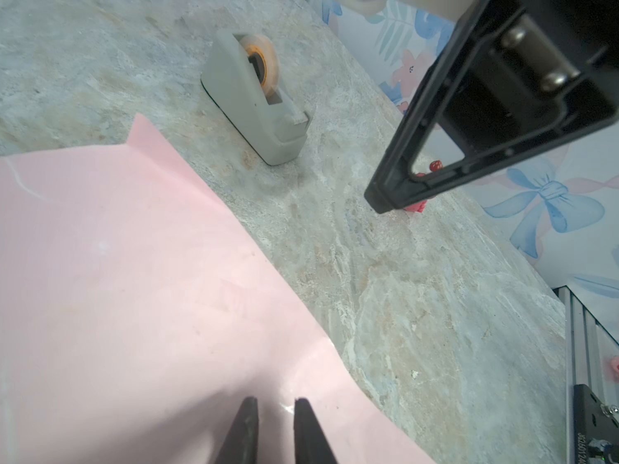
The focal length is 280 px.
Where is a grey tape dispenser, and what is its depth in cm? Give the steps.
Location: (252, 93)
Endpoints: (222, 112), (281, 82)
Apparent size = √((281 − 222)² + (112 − 82)²) = 66 px
Physical size ≈ 6.2 cm
Depth = focal length × physical size ÷ apparent size = 280 × 6.2 ÷ 66 = 26.3 cm
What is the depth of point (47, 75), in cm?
20.7
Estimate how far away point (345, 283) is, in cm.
25.1
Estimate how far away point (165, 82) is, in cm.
26.1
